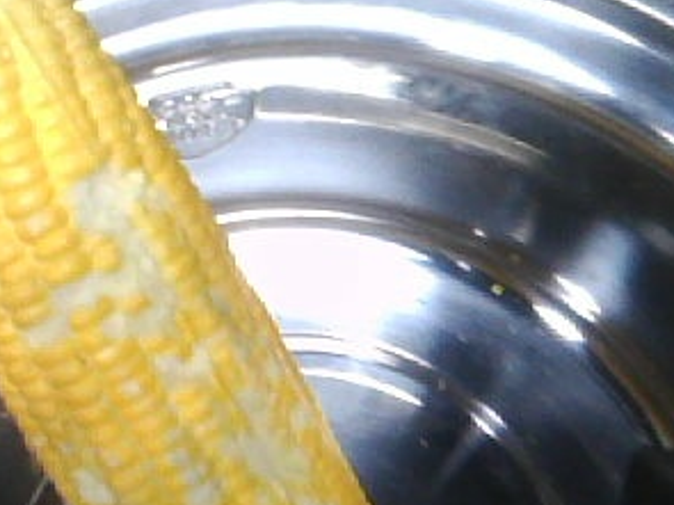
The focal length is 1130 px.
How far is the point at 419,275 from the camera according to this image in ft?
0.90

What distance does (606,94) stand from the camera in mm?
230

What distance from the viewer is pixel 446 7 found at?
23.3 centimetres

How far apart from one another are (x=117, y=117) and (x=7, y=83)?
20 millimetres

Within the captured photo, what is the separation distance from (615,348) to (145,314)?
0.401 ft

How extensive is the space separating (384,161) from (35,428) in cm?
10.5

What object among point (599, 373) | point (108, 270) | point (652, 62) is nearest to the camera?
point (108, 270)

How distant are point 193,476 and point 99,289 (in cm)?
3.7

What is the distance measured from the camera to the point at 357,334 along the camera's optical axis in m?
0.28

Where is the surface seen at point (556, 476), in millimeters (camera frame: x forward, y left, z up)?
(271, -51, -53)

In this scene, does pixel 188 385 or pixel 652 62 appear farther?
pixel 652 62

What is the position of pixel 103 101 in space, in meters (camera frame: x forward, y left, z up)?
(0.182, 0.038, 0.024)

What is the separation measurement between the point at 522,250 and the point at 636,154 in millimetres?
40

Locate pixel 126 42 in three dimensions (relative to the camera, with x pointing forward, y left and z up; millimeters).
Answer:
(226, 42, 42)

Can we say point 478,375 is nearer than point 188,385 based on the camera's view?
No

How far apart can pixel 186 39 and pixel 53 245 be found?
0.07m

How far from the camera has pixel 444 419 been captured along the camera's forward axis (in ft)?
0.92

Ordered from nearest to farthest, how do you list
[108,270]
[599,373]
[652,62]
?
[108,270] < [652,62] < [599,373]

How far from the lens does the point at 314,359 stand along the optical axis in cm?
28.2

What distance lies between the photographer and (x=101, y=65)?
0.18m

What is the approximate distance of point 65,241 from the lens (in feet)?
0.58

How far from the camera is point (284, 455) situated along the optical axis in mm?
202

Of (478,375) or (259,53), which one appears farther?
(478,375)
